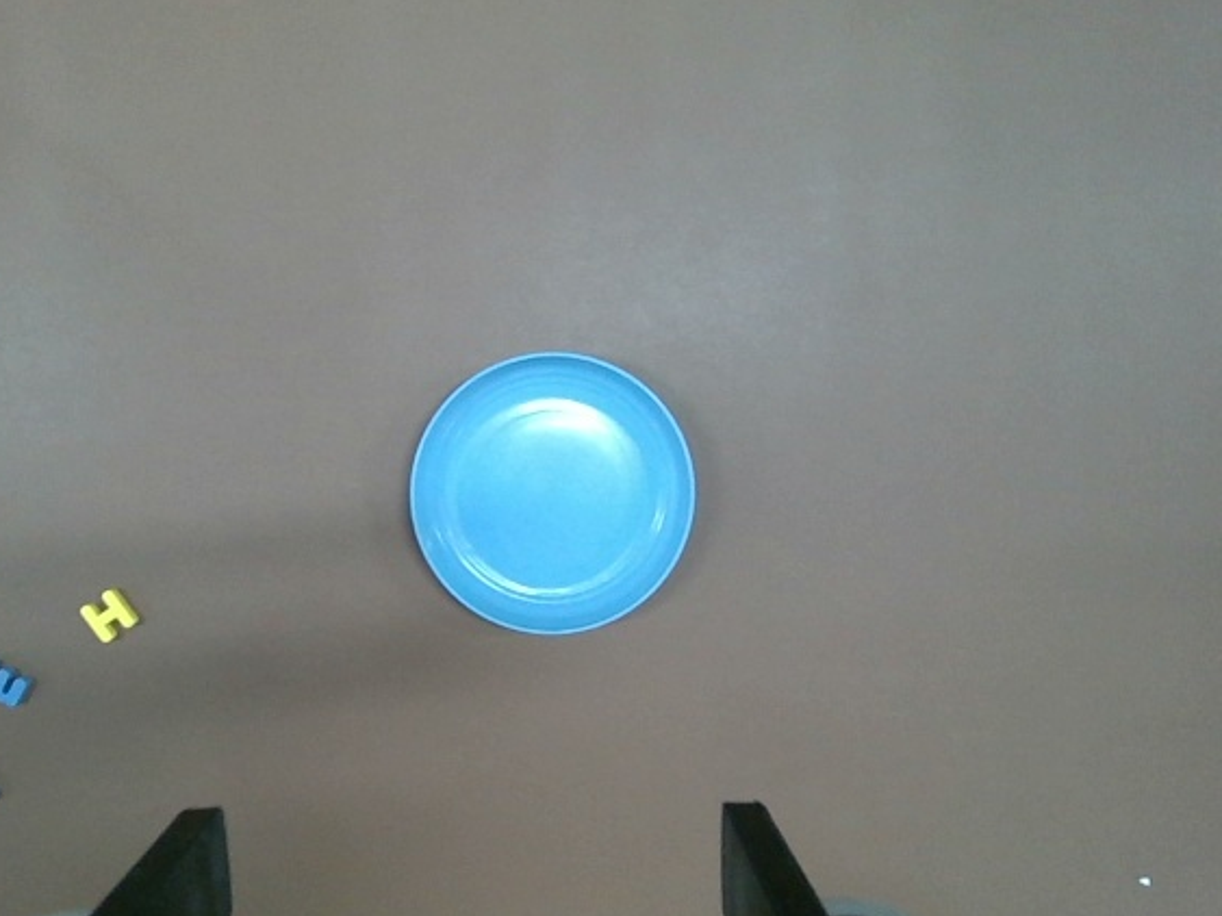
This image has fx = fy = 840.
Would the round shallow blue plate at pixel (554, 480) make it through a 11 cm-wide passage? No.
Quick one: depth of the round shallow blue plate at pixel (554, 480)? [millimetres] 603 mm.
